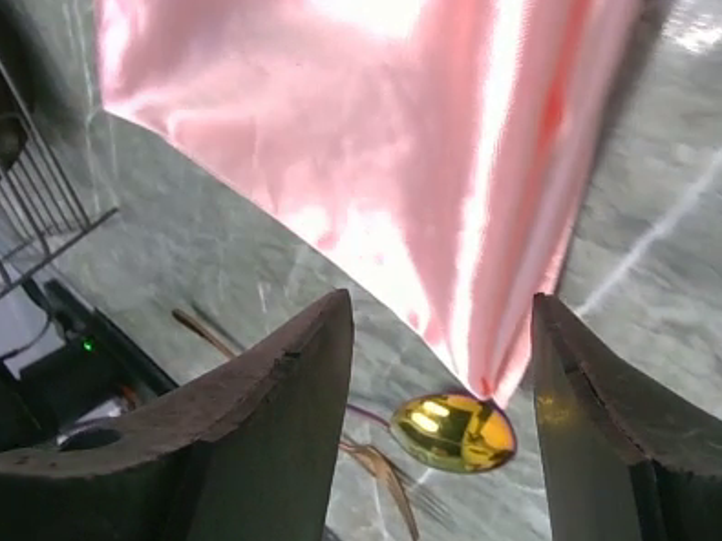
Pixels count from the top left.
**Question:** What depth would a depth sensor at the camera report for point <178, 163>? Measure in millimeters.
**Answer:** 381

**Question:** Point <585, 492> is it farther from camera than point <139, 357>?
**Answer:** nope

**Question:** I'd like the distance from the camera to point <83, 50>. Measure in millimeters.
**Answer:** 402

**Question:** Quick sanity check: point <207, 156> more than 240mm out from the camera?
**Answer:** yep

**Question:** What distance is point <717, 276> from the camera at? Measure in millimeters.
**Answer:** 171

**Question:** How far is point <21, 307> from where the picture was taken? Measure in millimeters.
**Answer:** 877

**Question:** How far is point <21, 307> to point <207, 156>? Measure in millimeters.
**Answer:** 642

